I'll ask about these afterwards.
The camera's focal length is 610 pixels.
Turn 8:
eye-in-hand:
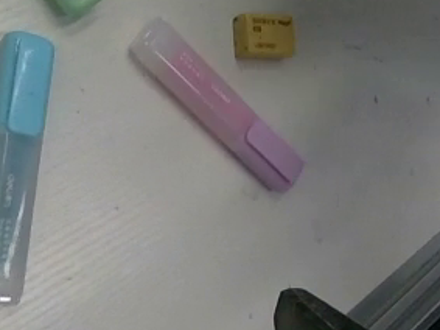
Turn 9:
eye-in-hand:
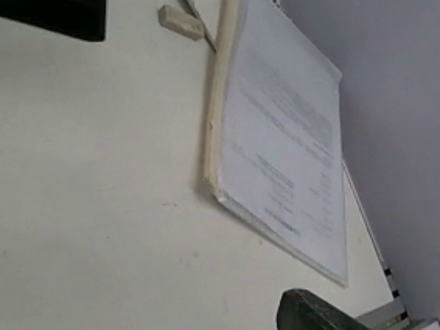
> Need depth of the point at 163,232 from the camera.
52.1 centimeters.
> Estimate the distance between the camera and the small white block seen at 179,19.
65.7 centimeters.
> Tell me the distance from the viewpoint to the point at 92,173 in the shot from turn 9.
48.6 centimeters.
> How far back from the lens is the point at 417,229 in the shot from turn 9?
84.1 centimeters.
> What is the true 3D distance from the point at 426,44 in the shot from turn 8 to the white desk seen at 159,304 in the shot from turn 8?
25.9 centimeters.
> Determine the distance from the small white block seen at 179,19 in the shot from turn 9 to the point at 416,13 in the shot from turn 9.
34.1 centimeters.
